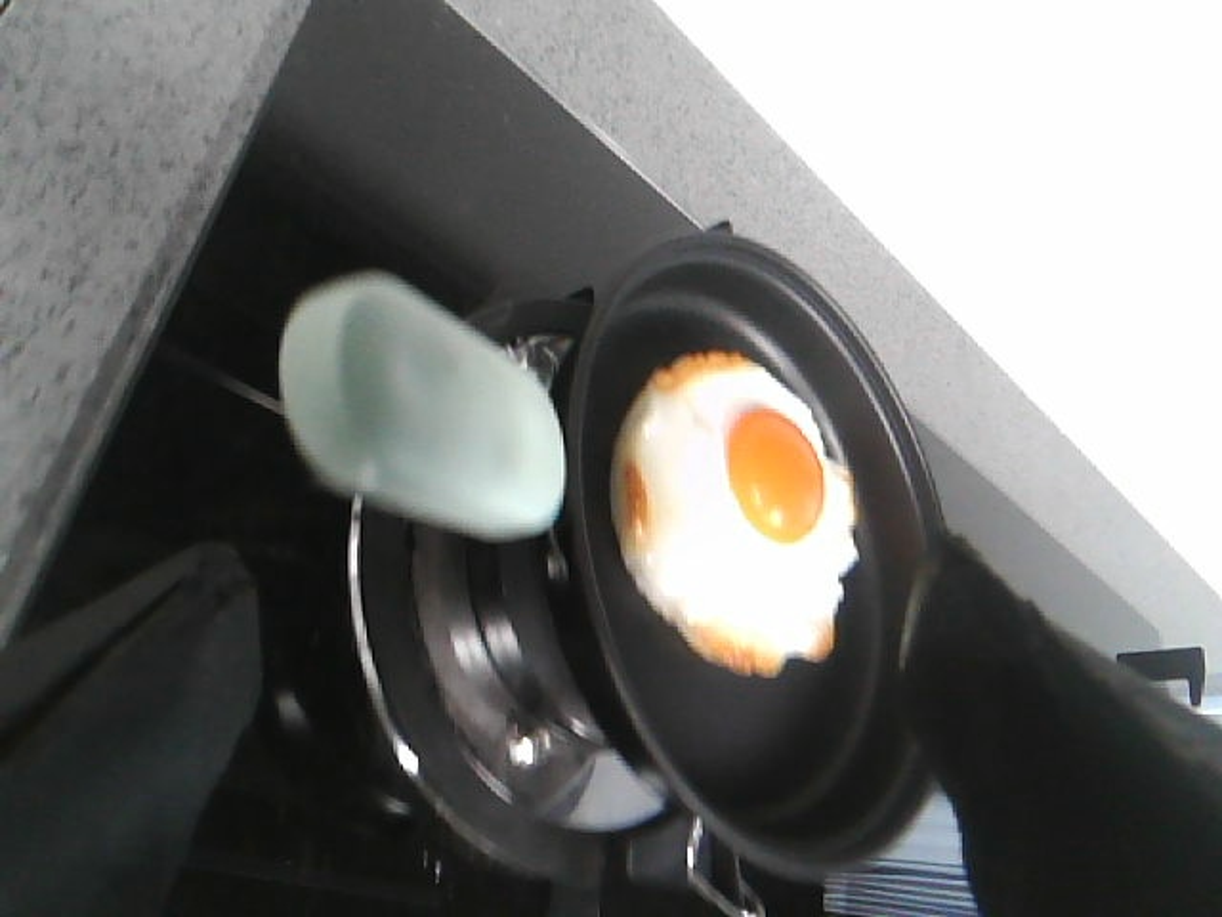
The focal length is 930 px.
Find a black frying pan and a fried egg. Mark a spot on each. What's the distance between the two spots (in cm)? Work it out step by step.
Black frying pan: pixel (799, 768), depth ~ 25.6 cm
Fried egg: pixel (732, 501), depth ~ 25.8 cm
Gap in the image plane ~ 7.5 cm
Depth gap = 25.8 - 25.6 = 0.2 cm
Total distance = sqrt(gap in the image plane**2 + depth gap**2) = sqrt(7.5**2 + 0.2**2) = 7.5 cm
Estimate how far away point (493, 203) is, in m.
0.327
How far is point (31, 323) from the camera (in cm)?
21.4
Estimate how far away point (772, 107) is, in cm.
48.3
